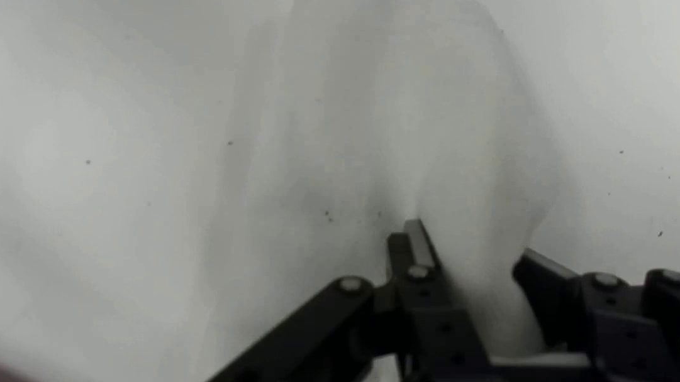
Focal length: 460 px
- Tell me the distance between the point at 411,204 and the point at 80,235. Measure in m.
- Measured point to point, the point at 411,204 and the point at 80,235 are 0.12 meters apart.
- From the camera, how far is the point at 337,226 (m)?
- The distance between the lens and the point at 337,226 is 0.17 meters.
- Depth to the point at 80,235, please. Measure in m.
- The photo places the point at 80,235 at a depth of 0.17 meters.
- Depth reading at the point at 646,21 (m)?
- The camera depth at the point at 646,21 is 0.19 meters.
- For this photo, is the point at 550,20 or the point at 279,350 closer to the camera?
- Of the point at 550,20 and the point at 279,350, the shallower in depth is the point at 279,350.
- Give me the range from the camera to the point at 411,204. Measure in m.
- The depth of the point at 411,204 is 0.16 meters.
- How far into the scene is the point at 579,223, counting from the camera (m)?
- The point at 579,223 sits 0.19 meters from the camera.
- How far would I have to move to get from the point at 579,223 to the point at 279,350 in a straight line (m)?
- The real-world distance between the point at 579,223 and the point at 279,350 is approximately 0.15 meters.
